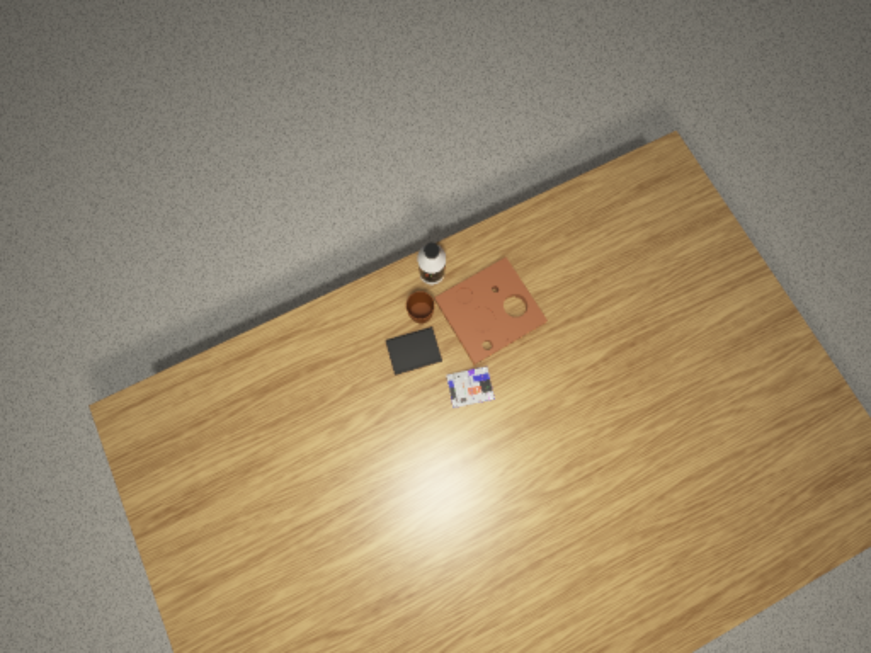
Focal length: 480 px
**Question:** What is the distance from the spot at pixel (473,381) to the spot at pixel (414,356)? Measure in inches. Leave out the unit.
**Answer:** 5.4

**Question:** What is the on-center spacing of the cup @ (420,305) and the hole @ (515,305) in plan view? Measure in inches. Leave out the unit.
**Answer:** 7.9

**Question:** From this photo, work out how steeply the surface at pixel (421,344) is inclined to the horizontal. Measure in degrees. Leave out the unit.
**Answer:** 0

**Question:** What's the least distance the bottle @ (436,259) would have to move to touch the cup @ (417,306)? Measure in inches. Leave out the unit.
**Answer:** 1.5

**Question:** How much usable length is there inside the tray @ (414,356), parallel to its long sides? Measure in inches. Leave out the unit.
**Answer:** 4.0

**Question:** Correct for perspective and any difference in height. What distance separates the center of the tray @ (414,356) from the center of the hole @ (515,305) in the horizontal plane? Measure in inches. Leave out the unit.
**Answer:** 9.3

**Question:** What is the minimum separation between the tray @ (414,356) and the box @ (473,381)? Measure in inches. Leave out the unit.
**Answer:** 1.2

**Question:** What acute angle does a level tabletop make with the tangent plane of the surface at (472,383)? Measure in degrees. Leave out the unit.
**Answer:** 0

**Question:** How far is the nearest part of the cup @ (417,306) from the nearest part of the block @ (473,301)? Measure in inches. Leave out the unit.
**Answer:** 0.5

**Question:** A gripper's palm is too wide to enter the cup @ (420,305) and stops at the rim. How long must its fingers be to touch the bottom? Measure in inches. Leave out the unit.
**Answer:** 2.5

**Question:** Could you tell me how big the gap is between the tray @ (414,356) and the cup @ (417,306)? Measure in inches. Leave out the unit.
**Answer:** 0.5

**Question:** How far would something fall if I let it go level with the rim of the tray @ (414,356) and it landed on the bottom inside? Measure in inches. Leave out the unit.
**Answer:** 0.5

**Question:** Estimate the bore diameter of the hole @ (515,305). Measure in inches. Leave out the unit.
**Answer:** 2.0

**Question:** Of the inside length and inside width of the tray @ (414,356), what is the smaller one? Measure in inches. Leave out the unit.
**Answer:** 2.9

